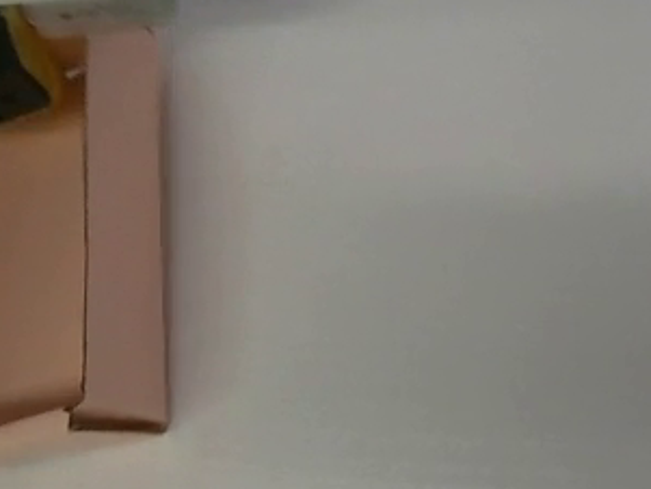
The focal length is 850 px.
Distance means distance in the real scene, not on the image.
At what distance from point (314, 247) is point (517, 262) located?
0.064 m

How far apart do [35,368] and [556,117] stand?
0.617 ft

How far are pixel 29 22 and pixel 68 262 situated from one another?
0.111 meters

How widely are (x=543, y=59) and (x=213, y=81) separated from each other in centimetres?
11.9

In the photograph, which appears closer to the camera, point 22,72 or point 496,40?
point 22,72

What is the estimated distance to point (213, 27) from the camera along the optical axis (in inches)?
12.37

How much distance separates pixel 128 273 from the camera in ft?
0.871

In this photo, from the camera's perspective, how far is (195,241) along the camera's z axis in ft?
0.925

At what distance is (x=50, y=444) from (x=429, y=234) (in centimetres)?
12.5

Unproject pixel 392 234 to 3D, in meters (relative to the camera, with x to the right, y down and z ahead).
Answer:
(0.020, -0.003, 0.249)

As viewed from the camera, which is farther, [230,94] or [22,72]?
[230,94]

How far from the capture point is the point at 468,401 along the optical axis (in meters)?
0.220

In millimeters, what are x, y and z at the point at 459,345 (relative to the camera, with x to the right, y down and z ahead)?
(37, 27, 227)

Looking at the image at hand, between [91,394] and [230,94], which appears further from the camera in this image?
[230,94]

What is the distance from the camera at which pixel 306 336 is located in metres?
0.250

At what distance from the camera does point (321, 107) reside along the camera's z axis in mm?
278

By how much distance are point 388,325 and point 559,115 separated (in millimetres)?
77

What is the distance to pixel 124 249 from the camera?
266 millimetres

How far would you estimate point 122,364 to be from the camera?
0.829 feet

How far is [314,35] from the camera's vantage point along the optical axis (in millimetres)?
291

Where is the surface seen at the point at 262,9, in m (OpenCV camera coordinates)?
(-0.021, -0.083, 0.306)
